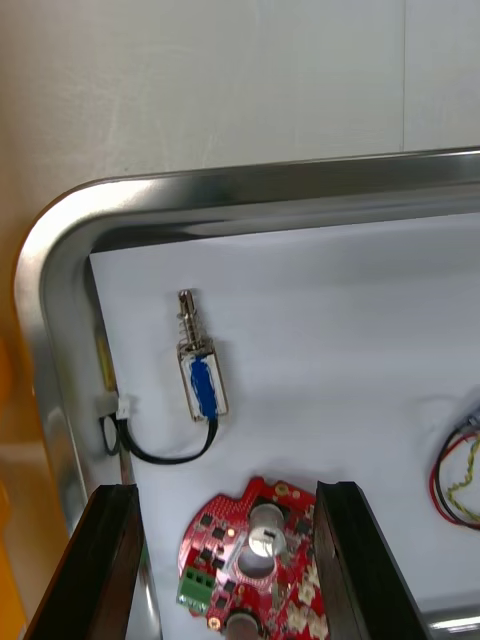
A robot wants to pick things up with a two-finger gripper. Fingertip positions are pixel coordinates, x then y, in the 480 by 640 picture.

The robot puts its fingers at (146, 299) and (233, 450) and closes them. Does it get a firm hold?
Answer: Yes

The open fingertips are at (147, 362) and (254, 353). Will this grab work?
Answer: Yes

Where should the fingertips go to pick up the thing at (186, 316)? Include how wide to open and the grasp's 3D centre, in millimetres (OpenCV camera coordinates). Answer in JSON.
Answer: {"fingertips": [[156, 382], [249, 373]], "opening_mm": 40, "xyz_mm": [-12, 29, 167]}

